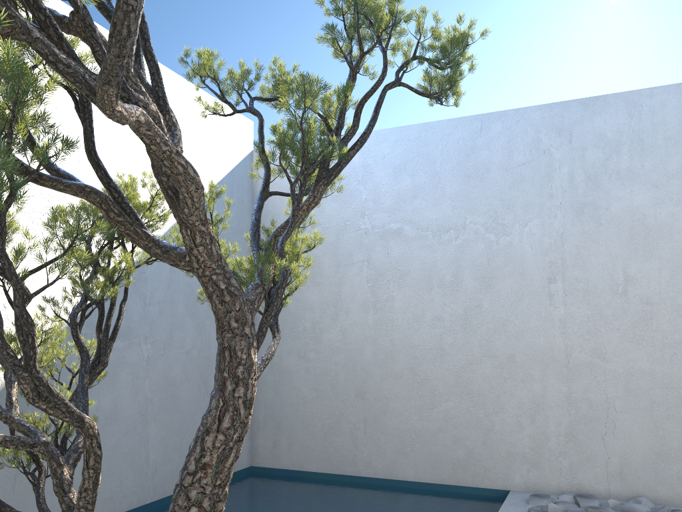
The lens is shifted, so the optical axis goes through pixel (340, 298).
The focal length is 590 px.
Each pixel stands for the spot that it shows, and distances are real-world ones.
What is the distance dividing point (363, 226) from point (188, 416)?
1.98 m

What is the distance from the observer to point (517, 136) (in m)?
4.30

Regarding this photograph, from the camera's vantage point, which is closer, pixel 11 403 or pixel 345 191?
pixel 11 403

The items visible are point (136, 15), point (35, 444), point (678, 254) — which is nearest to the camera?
point (136, 15)

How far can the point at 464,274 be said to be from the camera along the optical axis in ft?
14.4

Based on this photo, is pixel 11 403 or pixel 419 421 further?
pixel 419 421

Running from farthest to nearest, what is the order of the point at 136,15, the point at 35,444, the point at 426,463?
the point at 426,463 > the point at 35,444 > the point at 136,15

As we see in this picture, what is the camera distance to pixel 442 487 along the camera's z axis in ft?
14.3

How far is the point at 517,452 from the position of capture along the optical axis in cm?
416

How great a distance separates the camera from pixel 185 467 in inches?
65.5

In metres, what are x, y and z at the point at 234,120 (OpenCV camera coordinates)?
(-0.90, -1.50, 4.95)

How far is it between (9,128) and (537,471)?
3.82 metres

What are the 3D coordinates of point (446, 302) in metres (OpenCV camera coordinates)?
(0.79, 0.03, 4.43)

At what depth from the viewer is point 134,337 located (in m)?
3.81

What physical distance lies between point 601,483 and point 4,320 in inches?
147

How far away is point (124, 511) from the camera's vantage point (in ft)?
12.1

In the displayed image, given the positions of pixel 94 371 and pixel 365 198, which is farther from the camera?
pixel 365 198

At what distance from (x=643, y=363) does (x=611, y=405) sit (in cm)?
35

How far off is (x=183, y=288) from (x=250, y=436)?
1.50m

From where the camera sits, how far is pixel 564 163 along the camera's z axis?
416 centimetres

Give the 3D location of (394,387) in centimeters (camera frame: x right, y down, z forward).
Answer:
(41, 69, 455)

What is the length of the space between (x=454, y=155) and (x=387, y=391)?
188 cm

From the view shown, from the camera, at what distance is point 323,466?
475 cm
